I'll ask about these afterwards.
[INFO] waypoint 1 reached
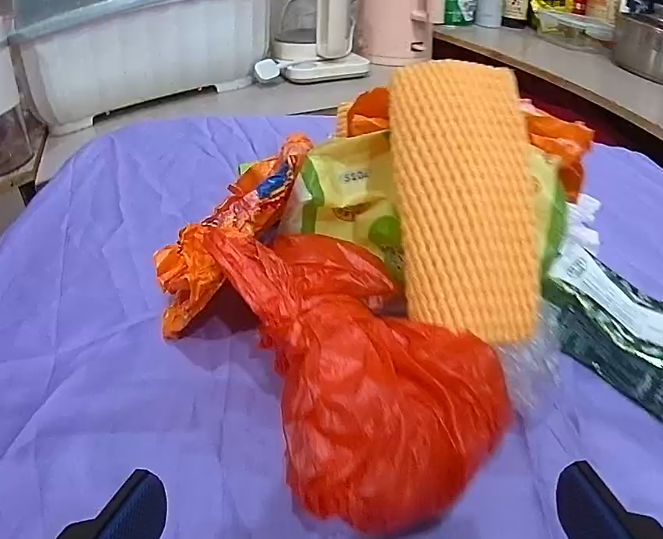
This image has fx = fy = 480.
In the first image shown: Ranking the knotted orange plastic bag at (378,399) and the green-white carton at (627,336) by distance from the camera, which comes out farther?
the green-white carton
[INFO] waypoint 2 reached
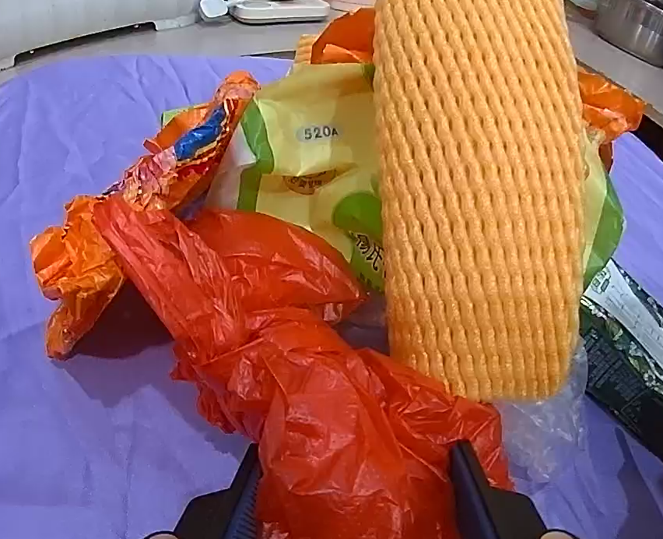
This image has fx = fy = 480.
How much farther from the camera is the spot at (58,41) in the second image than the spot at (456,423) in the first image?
34 cm
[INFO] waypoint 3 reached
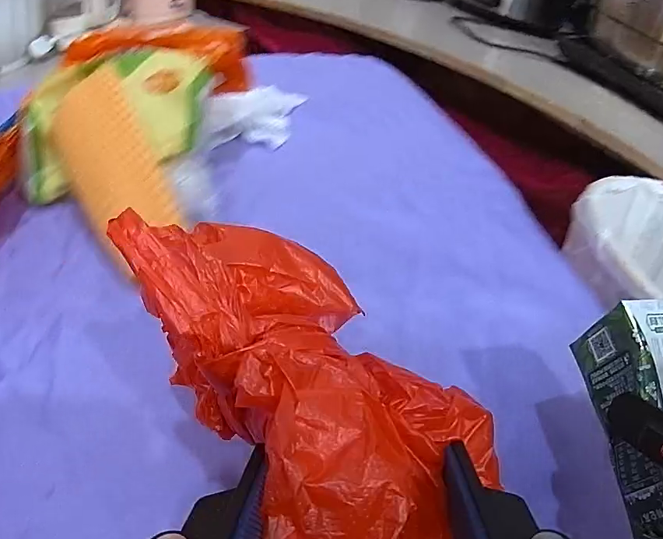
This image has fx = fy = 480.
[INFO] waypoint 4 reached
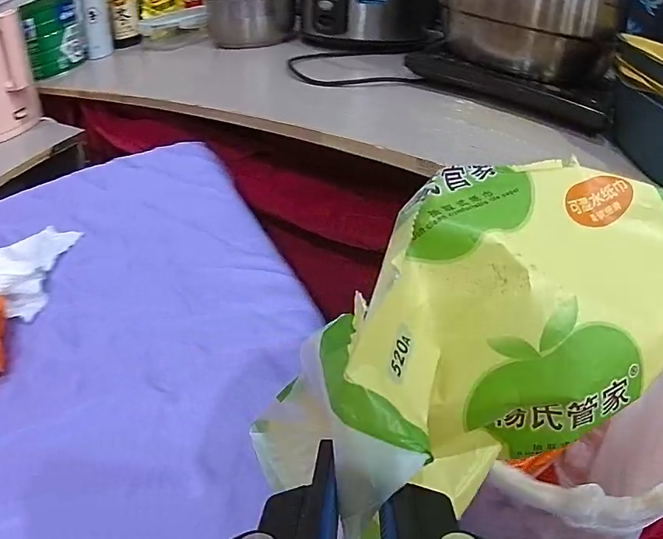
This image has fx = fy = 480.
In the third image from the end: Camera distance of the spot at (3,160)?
27 cm
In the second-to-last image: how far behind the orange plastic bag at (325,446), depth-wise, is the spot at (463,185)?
31 cm
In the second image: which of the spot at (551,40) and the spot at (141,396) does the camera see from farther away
the spot at (141,396)
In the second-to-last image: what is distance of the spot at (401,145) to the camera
44 cm
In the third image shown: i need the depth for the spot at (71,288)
26 cm
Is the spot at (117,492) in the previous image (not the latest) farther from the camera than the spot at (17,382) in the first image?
no
